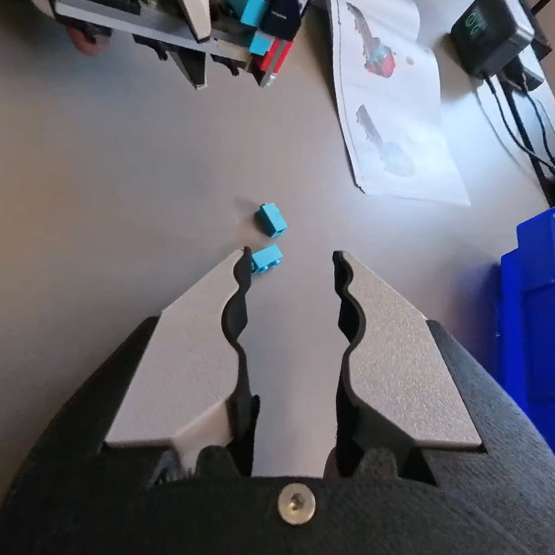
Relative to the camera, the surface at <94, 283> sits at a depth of 13.7 centimetres.
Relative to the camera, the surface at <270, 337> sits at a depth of 15.9 centimetres.
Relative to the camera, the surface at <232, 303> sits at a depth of 10.2 centimetres.
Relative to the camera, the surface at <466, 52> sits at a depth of 37.7 centimetres.
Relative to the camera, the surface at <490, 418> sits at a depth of 6.5 centimetres.
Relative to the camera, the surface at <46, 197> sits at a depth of 14.1 centimetres.
